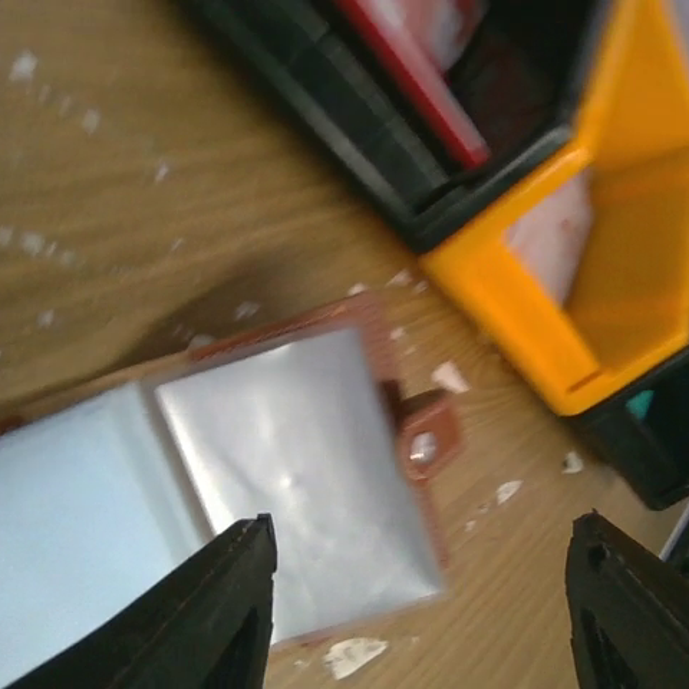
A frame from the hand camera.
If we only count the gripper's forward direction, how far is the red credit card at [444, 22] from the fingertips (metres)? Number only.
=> 0.217
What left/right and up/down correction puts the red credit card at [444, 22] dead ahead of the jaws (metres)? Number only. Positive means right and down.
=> +0.012, -0.097
